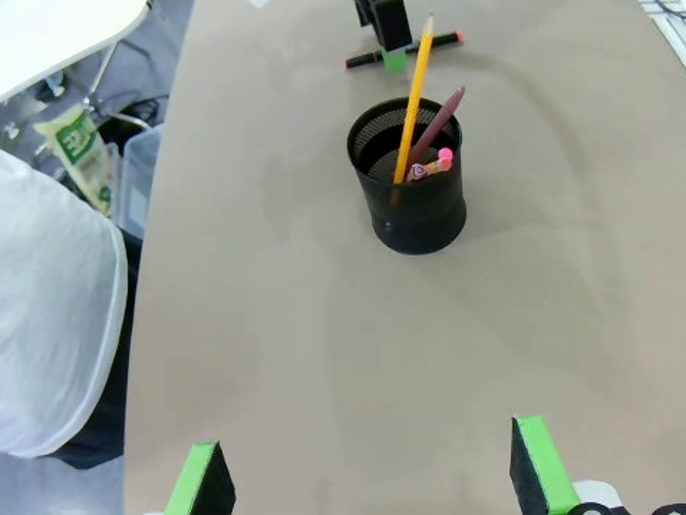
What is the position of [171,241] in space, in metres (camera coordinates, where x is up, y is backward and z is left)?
(0.018, -0.504, 0.172)

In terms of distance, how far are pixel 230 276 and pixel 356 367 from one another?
0.489 ft

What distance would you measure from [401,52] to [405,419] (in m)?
0.35

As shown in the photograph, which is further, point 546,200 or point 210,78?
point 210,78

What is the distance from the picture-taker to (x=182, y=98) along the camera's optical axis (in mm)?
609

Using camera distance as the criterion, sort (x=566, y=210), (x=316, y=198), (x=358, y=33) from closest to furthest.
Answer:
(x=566, y=210) → (x=316, y=198) → (x=358, y=33)

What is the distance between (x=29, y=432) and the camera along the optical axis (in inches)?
21.23

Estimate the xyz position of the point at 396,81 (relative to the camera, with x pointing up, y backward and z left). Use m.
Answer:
(0.189, -0.534, -0.056)

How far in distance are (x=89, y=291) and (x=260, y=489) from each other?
1.195 ft

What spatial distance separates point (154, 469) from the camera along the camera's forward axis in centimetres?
39.6

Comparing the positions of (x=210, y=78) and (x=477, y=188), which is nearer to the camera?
(x=477, y=188)

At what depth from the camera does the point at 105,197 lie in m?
1.69

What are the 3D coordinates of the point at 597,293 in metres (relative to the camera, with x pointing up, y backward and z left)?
(-0.026, -0.378, -0.201)

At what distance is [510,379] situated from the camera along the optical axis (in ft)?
1.20

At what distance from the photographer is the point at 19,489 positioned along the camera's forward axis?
1471mm

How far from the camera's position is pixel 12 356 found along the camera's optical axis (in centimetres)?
48.7

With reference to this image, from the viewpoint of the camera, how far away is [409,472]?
351mm

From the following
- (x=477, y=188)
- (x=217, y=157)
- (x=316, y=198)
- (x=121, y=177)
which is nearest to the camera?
(x=477, y=188)

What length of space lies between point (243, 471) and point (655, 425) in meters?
0.32

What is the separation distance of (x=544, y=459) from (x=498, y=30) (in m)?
0.54

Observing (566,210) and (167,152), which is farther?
(167,152)

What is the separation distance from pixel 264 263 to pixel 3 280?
29.2cm

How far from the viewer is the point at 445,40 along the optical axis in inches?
21.26
